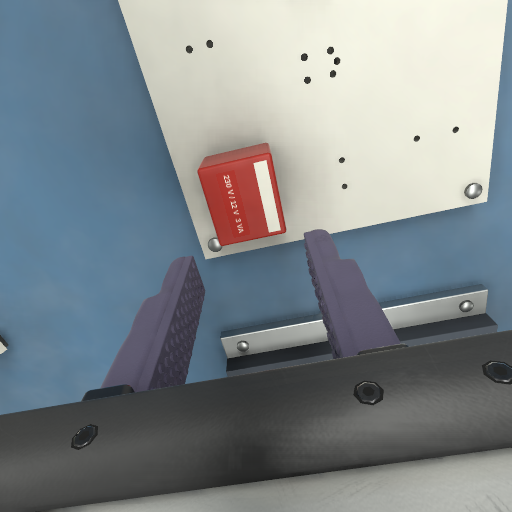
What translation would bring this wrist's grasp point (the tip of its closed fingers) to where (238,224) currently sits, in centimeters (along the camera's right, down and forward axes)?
(-0.7, -1.9, 2.0)

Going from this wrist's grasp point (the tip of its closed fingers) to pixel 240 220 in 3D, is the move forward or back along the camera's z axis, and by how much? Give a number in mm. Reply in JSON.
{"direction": "forward", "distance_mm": 19}

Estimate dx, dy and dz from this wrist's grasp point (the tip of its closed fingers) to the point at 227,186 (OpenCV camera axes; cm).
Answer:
(-1.2, -3.6, 1.0)

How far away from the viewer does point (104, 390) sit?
0.083m

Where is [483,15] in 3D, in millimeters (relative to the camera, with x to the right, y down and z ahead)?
(104, -110, 155)

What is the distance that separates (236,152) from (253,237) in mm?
44

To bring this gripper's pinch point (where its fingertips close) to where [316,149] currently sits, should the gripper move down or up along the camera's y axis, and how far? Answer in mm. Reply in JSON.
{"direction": "up", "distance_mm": 60}

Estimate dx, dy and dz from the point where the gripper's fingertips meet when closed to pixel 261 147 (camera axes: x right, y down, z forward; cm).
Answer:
(0.4, -5.7, 1.8)

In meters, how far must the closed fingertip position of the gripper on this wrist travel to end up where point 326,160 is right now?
0.076

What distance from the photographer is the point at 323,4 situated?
15.3cm

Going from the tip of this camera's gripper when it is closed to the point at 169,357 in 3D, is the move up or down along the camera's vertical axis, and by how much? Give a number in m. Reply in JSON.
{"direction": "down", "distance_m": 0.028}

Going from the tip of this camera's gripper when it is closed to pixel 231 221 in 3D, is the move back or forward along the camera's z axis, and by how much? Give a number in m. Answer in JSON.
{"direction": "forward", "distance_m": 0.019}

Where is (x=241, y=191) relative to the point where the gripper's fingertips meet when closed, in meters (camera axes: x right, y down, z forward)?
(-0.005, -0.034, 0.012)

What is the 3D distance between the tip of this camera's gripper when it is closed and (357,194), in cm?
8.3

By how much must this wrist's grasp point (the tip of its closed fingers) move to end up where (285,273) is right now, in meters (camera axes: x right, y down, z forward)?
(0.022, 0.009, 0.081)

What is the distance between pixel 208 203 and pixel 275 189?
1.32 inches

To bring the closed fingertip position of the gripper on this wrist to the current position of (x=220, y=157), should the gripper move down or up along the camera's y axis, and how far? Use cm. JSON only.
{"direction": "up", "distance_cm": 5.3}

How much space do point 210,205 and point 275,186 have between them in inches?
1.30

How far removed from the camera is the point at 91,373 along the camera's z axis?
276 millimetres

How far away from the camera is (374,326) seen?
8.6 centimetres
